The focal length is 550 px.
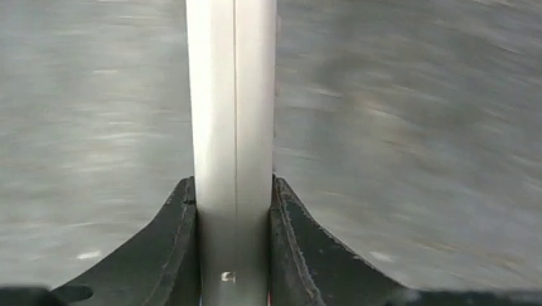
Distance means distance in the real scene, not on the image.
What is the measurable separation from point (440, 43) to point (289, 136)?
0.080m

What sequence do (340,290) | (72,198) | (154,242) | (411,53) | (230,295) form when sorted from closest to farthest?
(340,290) → (154,242) → (230,295) → (411,53) → (72,198)

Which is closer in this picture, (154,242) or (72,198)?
(154,242)

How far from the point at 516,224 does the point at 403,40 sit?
10.2cm

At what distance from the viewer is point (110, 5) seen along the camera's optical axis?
249 mm

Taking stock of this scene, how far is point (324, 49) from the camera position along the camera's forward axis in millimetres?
249

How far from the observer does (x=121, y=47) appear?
253mm

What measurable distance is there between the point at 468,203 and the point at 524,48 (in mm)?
75

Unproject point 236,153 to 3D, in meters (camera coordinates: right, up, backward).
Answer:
(-0.007, 0.000, -0.111)

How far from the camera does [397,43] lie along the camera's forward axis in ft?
0.809

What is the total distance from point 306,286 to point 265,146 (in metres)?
0.040

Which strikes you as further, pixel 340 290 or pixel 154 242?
pixel 154 242

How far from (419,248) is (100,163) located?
161mm

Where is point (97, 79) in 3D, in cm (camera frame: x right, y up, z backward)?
(-8.4, 3.5, -25.7)

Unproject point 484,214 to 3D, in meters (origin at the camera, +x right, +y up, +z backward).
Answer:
(0.100, -0.029, -0.263)

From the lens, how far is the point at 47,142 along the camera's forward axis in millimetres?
266

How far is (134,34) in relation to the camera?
0.826 ft

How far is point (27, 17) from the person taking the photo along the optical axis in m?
0.252

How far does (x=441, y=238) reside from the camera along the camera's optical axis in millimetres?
266

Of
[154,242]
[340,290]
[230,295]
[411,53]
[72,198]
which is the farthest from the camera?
[72,198]

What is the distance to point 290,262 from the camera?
9.0 centimetres

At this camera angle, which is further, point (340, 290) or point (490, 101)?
point (490, 101)

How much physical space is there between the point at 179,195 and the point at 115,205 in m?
0.157
